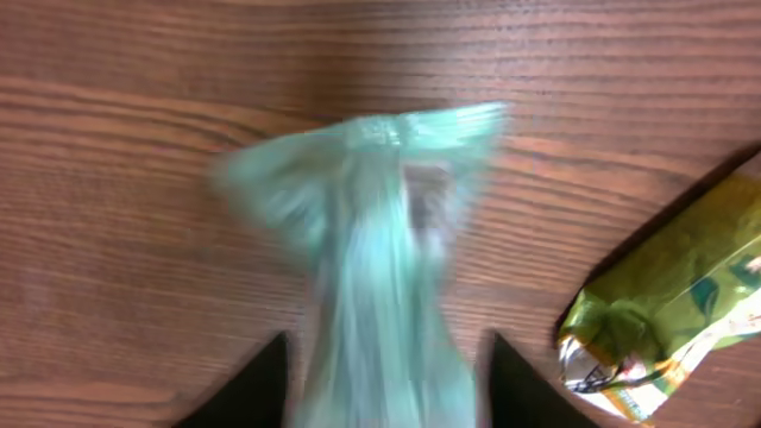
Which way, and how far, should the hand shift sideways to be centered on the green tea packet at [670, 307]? For the green tea packet at [670, 307]: 12.3 centimetres to the right.
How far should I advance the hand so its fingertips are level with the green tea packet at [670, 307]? That'd be 5.8 centimetres.
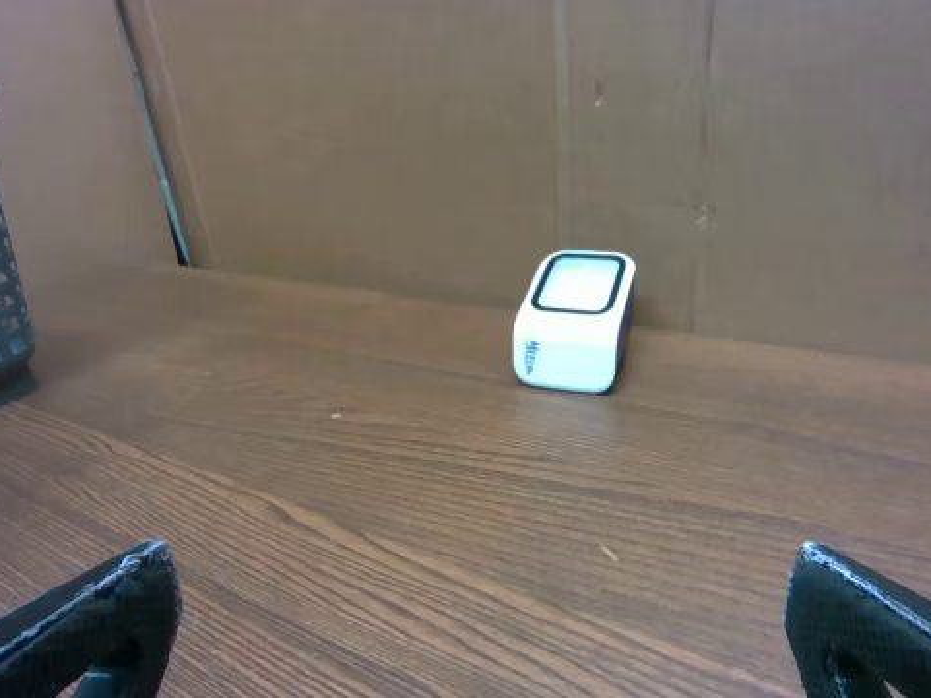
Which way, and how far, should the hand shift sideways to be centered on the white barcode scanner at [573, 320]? For the white barcode scanner at [573, 320]: 7.5 centimetres to the right.
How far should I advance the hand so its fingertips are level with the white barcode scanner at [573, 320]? That'd be 41.4 centimetres.
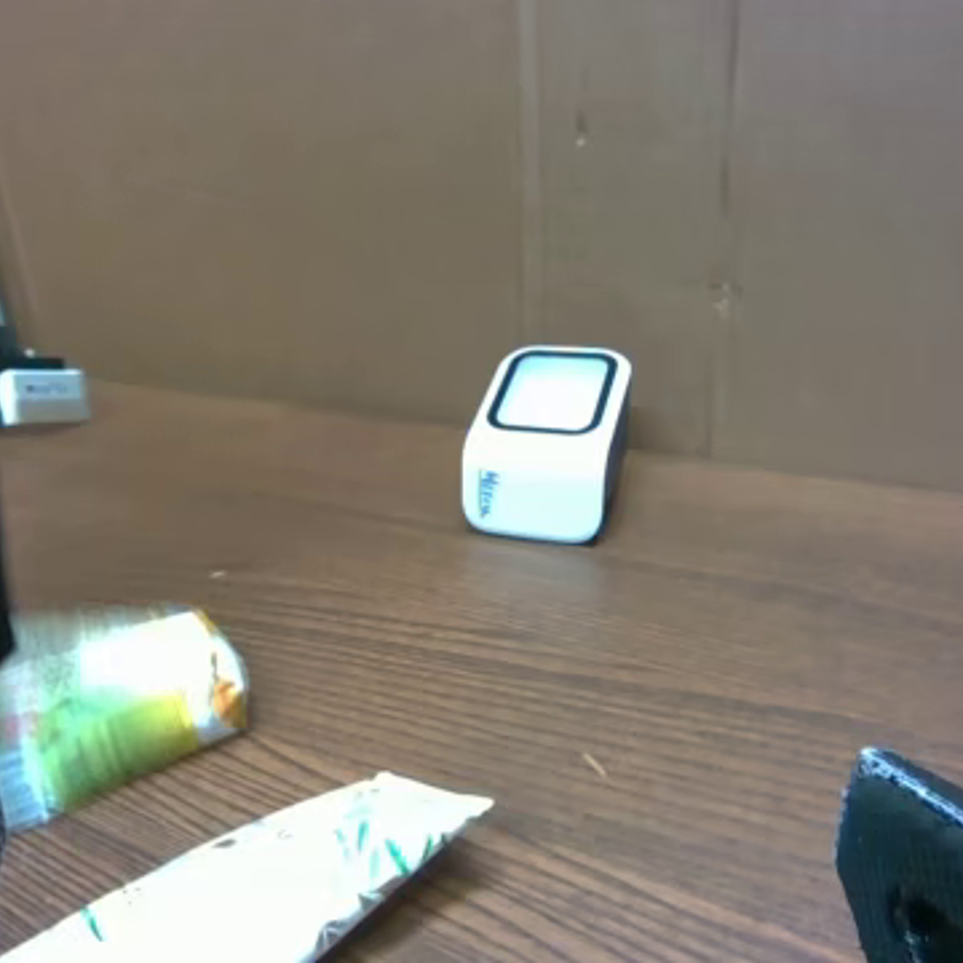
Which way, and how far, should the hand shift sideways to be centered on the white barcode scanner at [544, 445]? For the white barcode scanner at [544, 445]: 7.5 centimetres to the right.
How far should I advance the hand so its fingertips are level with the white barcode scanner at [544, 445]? That'd be 41.2 centimetres.
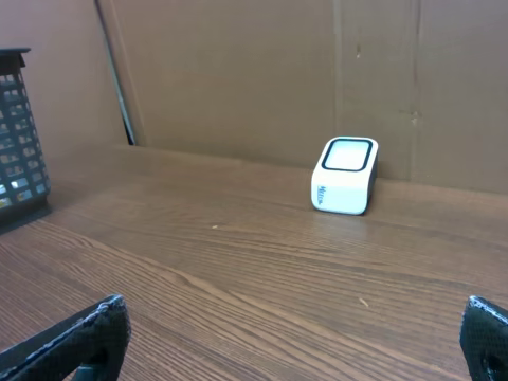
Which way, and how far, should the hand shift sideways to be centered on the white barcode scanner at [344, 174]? For the white barcode scanner at [344, 174]: 7.5 centimetres to the right.
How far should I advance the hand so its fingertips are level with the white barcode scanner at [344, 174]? That'd be 41.6 centimetres.
